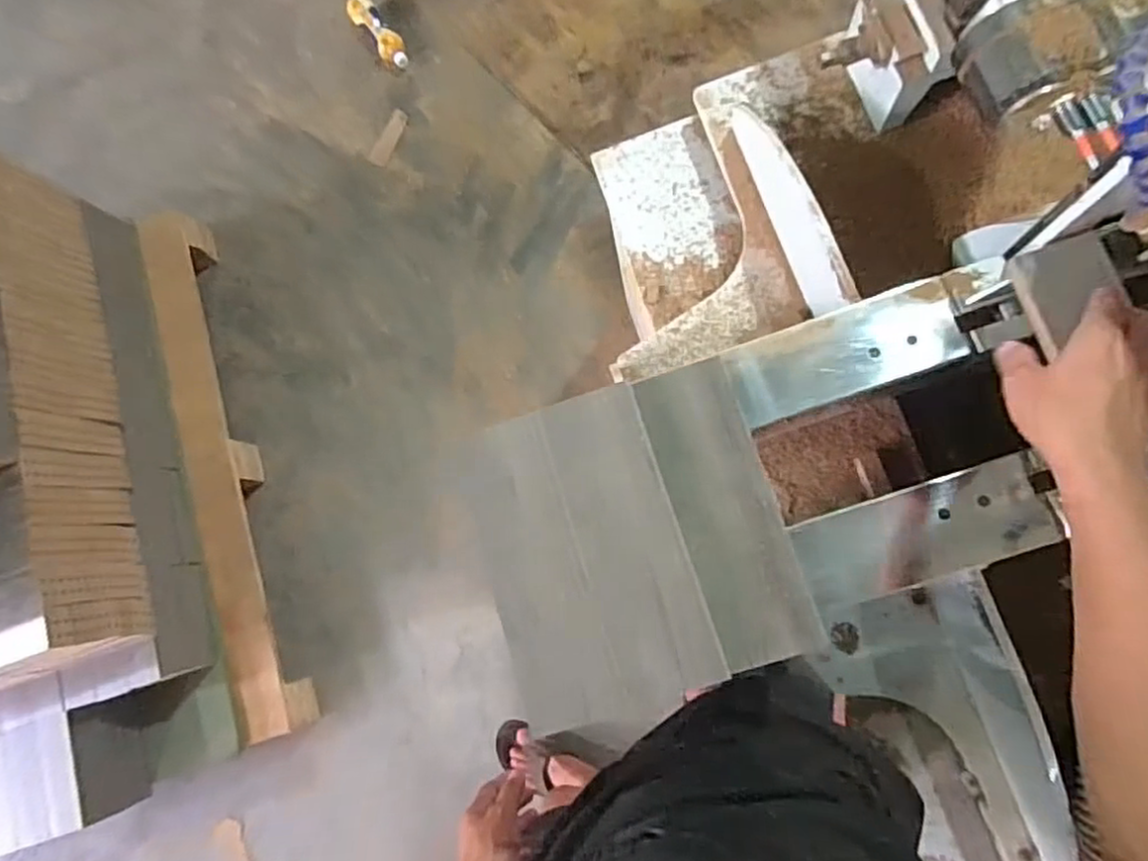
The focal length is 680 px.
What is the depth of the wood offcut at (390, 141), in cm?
165.4
